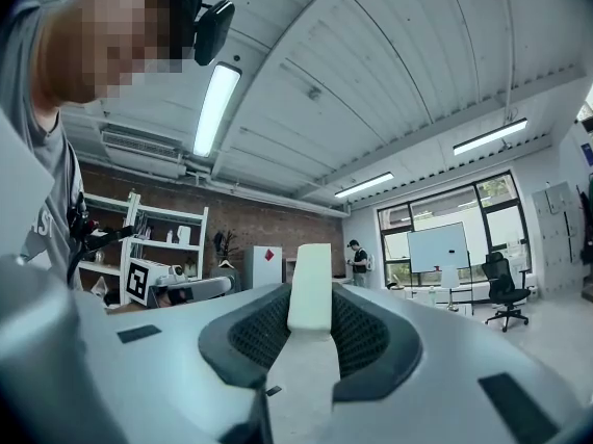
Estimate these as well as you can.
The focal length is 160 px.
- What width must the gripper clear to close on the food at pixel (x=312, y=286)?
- About 2.4 centimeters.
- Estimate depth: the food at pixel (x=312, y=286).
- It's 9.1 centimeters away.
